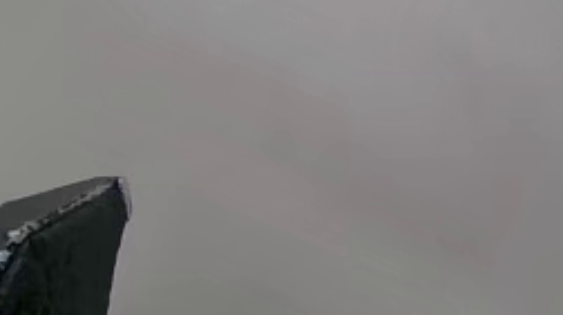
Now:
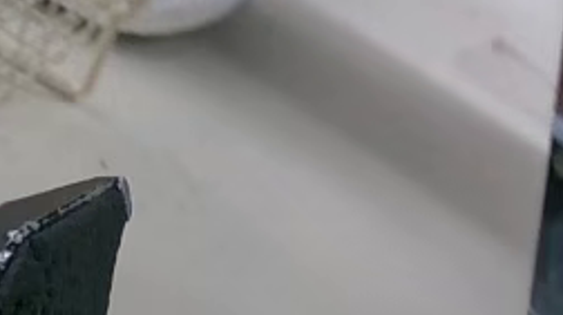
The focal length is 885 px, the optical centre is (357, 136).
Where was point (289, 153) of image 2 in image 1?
out of view
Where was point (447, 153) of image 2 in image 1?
out of view
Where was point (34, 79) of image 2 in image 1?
out of view
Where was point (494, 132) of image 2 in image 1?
out of view
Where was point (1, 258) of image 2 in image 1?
on the gripper
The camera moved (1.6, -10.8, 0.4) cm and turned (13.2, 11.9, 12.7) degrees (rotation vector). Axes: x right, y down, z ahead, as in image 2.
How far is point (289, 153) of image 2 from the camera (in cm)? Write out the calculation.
Match in image 1: out of view, so can't triangulate
Estimated depth: about 32.2 cm
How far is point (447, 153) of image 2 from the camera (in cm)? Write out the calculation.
Match in image 1: out of view, so can't triangulate
Estimated depth: about 38.0 cm
